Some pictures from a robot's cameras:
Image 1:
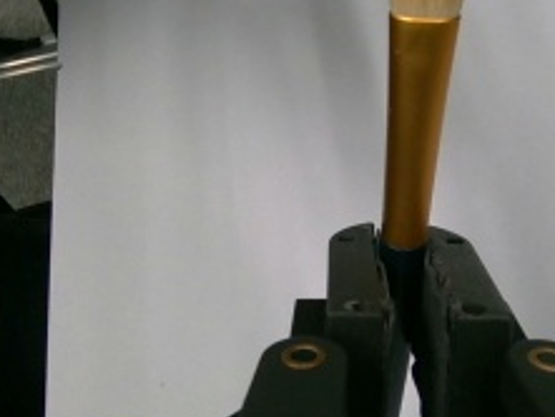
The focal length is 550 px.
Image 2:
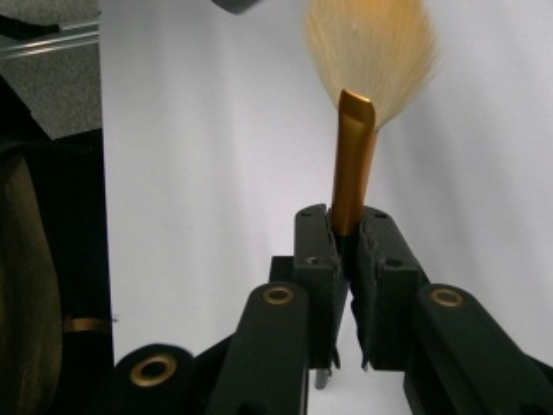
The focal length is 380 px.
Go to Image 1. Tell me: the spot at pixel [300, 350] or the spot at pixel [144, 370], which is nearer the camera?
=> the spot at pixel [300, 350]
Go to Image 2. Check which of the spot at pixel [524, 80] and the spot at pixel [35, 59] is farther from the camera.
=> the spot at pixel [35, 59]
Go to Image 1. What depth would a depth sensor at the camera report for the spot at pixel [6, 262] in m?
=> about 0.377 m
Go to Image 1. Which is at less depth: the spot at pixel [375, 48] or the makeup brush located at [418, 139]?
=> the makeup brush located at [418, 139]
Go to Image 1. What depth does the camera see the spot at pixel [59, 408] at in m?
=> about 0.210 m
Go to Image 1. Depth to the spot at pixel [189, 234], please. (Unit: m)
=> about 0.230 m
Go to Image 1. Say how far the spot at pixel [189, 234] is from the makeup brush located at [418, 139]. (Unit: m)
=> about 0.162 m
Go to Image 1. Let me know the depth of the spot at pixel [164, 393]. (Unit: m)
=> about 0.203 m
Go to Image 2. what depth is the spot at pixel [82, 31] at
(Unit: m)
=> about 1.098 m
